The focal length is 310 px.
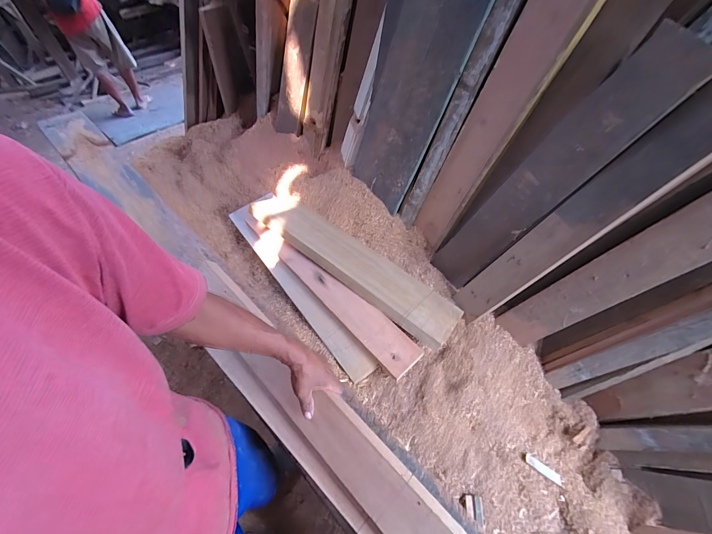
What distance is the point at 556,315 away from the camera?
84.1 cm

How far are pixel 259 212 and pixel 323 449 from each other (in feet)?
2.63

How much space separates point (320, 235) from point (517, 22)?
76.9 centimetres

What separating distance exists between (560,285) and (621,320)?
0.14 metres

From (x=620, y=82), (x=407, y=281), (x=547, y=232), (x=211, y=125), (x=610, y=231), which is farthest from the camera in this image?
(x=211, y=125)

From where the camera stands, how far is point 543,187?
0.77 m

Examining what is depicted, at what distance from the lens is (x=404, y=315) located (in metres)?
0.90

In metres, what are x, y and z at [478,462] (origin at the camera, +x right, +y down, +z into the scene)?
(0.311, 0.497, 0.800)

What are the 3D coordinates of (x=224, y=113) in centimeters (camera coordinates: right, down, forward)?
(-72.7, -85.1, 174.4)

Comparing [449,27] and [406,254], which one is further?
[406,254]

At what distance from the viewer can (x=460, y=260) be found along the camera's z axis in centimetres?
102.9

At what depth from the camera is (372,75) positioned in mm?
1136

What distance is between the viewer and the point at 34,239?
0.21 meters

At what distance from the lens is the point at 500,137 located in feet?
2.72

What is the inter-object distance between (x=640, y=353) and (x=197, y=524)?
3.094 feet

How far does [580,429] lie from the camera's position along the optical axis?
894 mm

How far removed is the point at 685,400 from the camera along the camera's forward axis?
2.349 feet

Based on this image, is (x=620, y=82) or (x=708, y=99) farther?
(x=620, y=82)

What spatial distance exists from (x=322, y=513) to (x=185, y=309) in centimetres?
104.3

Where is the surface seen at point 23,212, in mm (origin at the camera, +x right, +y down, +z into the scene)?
(-210, -35, 199)

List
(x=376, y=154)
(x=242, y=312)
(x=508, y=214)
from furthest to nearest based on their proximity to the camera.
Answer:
1. (x=376, y=154)
2. (x=508, y=214)
3. (x=242, y=312)

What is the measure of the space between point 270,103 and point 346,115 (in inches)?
15.81

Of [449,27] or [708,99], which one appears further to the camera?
[449,27]
